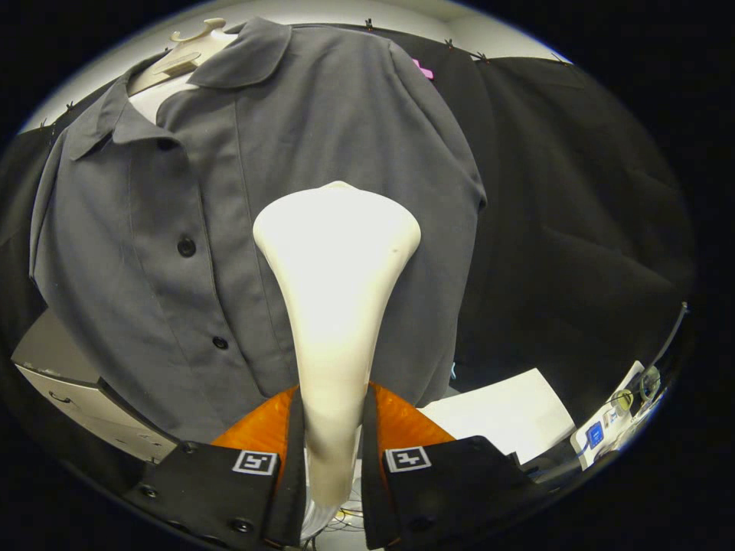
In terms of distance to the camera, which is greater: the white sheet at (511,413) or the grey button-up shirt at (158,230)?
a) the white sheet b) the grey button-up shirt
a
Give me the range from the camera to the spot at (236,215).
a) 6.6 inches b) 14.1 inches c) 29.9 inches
a
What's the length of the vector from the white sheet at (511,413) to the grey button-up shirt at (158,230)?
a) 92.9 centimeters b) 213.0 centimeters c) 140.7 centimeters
a
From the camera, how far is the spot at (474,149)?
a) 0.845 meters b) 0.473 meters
a
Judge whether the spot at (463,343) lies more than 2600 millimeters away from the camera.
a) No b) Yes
a
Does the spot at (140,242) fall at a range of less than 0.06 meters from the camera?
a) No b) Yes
a
